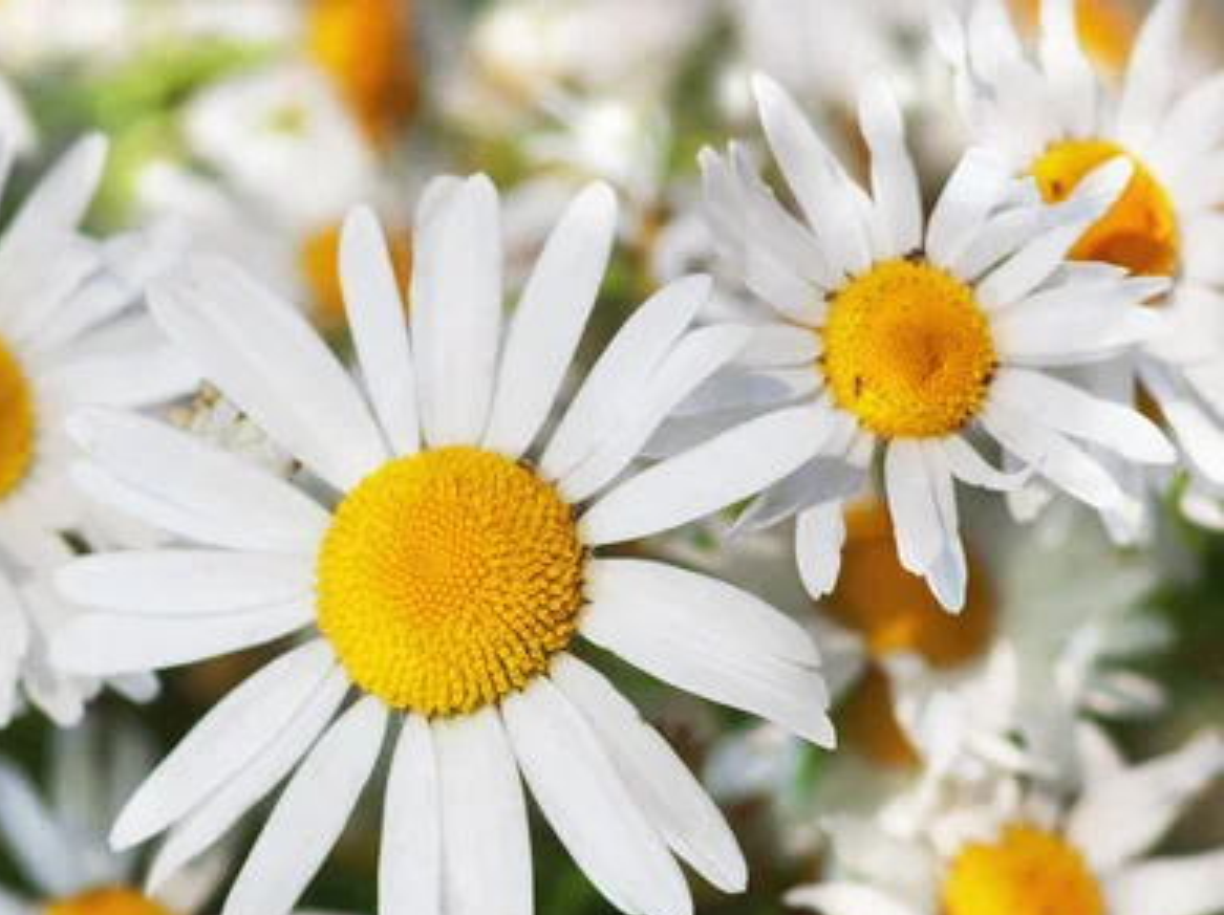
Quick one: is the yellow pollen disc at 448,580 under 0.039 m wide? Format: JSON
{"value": true}

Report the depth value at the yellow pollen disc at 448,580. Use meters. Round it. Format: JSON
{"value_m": 0.19}

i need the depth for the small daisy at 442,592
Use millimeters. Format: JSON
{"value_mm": 194}

